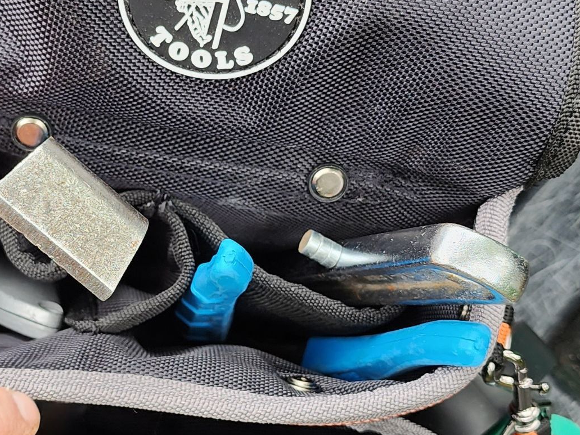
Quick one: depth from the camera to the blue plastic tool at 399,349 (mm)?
Depth: 244 mm.
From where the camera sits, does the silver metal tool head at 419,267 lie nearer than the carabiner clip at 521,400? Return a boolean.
True
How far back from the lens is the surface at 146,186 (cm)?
About 26.0 cm.
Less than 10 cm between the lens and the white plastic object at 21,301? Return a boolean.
False
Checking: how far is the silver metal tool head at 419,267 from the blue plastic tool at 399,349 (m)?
That's roughly 0.027 m.
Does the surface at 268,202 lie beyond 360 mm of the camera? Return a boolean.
False
